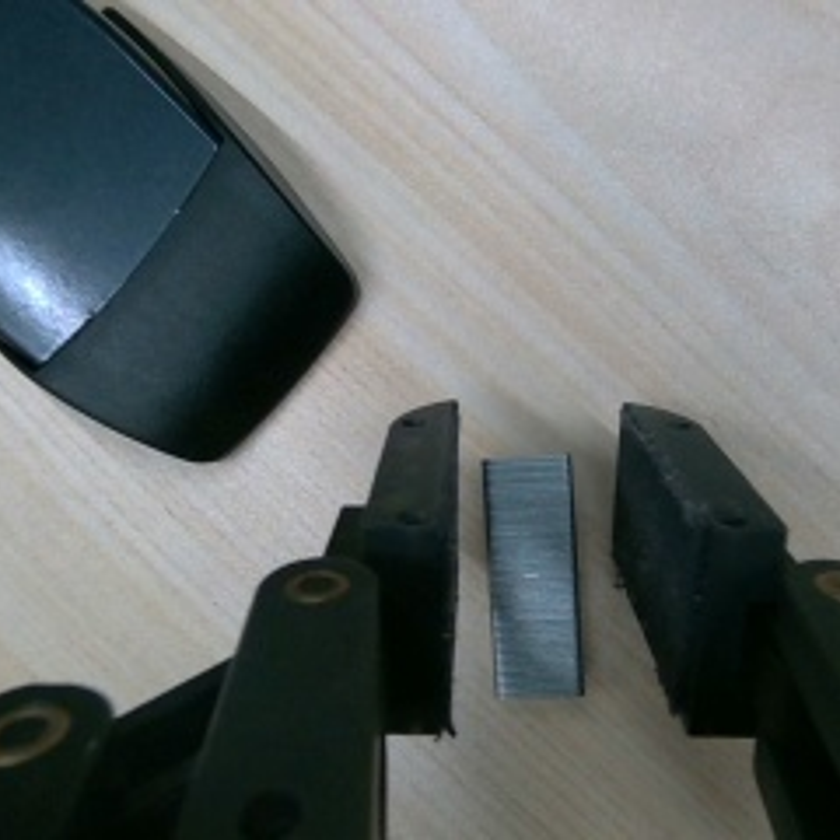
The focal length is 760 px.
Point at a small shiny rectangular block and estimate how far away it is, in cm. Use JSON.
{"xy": [530, 481], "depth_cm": 9.7}
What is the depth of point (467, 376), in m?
0.118
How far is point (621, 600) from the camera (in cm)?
10.7
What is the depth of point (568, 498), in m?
0.096
